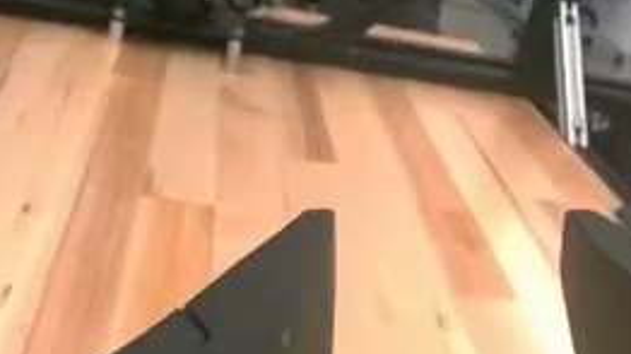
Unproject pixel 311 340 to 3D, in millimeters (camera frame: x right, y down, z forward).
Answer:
(0, 18, 88)

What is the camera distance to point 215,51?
0.740 meters

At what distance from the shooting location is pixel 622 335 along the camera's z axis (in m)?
0.085

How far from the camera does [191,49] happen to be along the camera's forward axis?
2.404ft

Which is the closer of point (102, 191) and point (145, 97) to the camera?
point (102, 191)

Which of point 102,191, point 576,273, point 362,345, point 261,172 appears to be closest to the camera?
point 576,273

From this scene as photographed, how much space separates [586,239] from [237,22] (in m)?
0.684

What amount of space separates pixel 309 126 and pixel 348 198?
116 mm

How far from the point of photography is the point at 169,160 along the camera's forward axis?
1.739 ft

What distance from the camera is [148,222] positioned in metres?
0.456

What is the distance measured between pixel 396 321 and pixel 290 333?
1.143ft

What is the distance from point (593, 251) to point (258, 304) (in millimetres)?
41

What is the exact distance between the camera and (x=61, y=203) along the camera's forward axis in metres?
0.457

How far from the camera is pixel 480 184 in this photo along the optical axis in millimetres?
590

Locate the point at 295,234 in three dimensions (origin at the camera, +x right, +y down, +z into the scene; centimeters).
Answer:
(-0.2, 0.7, 9.7)

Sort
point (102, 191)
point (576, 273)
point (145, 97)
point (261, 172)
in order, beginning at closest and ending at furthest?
point (576, 273), point (102, 191), point (261, 172), point (145, 97)

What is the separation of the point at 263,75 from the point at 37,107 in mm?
213

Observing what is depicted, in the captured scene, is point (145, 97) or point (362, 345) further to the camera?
point (145, 97)

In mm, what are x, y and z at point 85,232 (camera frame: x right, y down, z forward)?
(-123, 29, 437)

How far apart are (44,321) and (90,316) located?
0.065 feet

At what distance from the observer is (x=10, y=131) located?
523 millimetres

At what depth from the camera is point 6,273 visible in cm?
39.3

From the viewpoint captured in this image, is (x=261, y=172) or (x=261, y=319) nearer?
(x=261, y=319)
